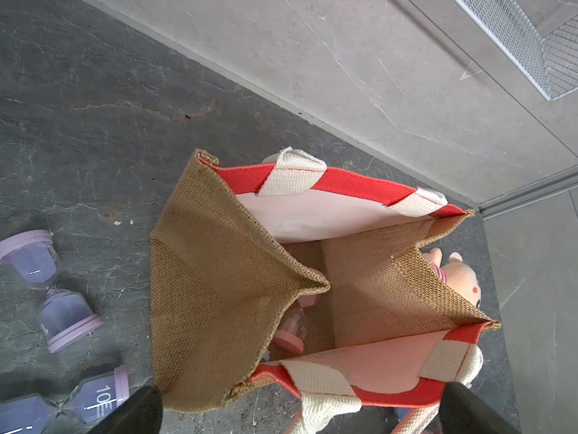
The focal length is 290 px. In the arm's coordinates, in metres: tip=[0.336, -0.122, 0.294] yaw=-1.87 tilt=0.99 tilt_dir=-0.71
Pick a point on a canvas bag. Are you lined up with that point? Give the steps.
Canvas bag: pixel (394, 329)
Going straight down, the gripper lands at: (170, 382)
Offset right in the image ≈ 0.198 m
Offset up in the image ≈ 0.049 m
Image right, in the arm's axes = (cos(yaw), sin(yaw)) = (cos(-1.87), sin(-1.87)) = (-0.295, -0.956)
Image up, in the arm's axes = (-sin(yaw), cos(yaw)) = (0.956, -0.295)
Move = offset right × image right + offset up × image up = 0.198 × (-0.295, -0.956) + 0.049 × (0.956, -0.295) = (-0.012, -0.204) m
New position = tip + move = (0.336, -0.122) + (-0.012, -0.204) = (0.324, -0.326) m
Distance to move = √((-0.012)² + (-0.204)²) = 0.204 m
Lined up (within 0.02 m)? 0.204 ≥ 0.02, so no
